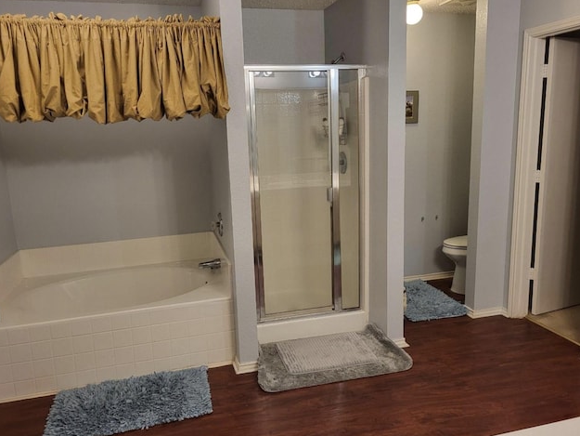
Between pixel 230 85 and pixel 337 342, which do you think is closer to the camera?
pixel 230 85

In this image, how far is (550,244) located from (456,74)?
1694 millimetres

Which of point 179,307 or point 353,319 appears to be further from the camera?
point 353,319

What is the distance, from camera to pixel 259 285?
3234 millimetres

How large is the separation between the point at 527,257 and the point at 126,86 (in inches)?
113

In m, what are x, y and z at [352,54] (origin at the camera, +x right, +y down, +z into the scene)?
(0.44, -1.15, 3.36)

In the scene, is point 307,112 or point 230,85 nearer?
point 230,85

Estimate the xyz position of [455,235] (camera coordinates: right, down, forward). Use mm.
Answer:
(1551, 166, 4484)

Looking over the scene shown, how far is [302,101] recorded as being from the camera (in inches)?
127

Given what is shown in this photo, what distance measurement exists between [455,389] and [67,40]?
273cm

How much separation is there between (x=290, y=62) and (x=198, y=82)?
1462 mm

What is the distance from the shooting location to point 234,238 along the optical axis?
9.08 feet

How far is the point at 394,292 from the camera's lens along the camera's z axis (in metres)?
3.11

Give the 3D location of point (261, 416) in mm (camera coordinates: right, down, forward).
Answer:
(-148, 1018, 2455)

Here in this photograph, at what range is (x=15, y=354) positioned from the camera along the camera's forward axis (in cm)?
259

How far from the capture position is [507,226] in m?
3.50

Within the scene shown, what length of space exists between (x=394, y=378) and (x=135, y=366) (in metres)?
1.52

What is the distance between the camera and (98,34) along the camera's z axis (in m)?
2.40

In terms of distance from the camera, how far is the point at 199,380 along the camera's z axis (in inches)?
108

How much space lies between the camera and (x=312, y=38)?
380cm

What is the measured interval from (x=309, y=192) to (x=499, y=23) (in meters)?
1.73
